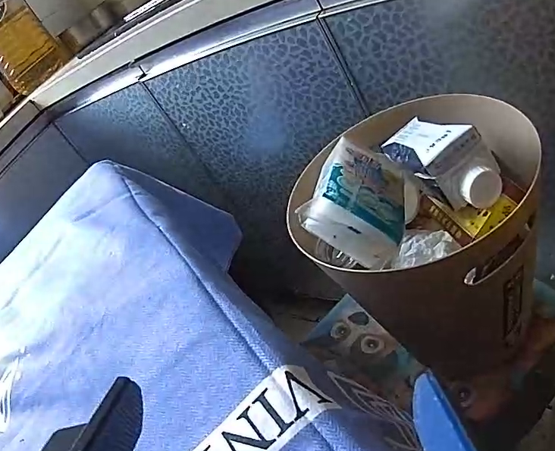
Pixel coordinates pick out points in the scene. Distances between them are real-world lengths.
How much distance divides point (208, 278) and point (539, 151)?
24.2cm

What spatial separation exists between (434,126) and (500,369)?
23.5 centimetres

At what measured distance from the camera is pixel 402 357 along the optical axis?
45.8 cm

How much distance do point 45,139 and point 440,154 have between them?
3.204 feet

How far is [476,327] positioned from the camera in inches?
12.95

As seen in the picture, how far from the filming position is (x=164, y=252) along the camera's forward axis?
0.330m

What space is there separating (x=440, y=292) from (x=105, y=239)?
0.278 metres

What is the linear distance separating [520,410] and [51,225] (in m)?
0.546

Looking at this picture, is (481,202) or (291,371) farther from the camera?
(481,202)

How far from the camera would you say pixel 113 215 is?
0.420 meters

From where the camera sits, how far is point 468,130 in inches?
10.98

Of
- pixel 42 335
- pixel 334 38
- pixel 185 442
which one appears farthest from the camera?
pixel 334 38

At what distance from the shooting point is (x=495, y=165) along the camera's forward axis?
0.282 metres

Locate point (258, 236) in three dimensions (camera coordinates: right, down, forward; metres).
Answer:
(-0.038, 0.023, 0.961)

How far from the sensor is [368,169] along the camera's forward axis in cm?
31.6

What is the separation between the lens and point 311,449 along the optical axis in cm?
19.1

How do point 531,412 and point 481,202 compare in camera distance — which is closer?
point 481,202

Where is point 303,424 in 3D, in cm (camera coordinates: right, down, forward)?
(1.2, 9.1, 20.1)

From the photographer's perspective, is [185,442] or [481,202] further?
[481,202]

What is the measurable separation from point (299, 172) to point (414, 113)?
0.347 meters

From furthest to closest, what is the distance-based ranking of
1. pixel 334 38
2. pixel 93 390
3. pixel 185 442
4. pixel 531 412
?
pixel 334 38
pixel 531 412
pixel 93 390
pixel 185 442

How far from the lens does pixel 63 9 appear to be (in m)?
1.225

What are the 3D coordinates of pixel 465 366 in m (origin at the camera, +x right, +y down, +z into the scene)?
(0.169, 0.124, 0.381)
